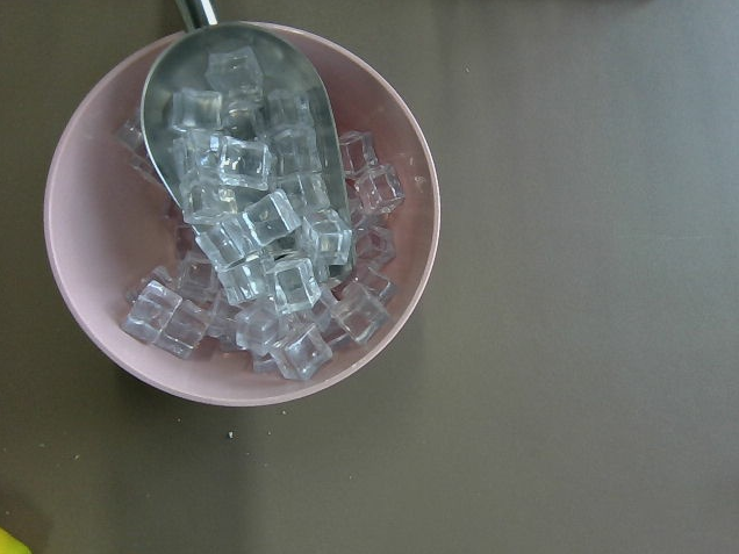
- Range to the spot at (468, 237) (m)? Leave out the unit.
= 0.383
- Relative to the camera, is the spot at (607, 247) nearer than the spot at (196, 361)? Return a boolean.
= false
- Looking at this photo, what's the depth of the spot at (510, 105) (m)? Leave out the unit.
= 0.394
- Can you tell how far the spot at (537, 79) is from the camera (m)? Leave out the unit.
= 0.397
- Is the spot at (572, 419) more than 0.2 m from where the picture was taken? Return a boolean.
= true
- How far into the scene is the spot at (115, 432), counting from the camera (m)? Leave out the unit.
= 0.353
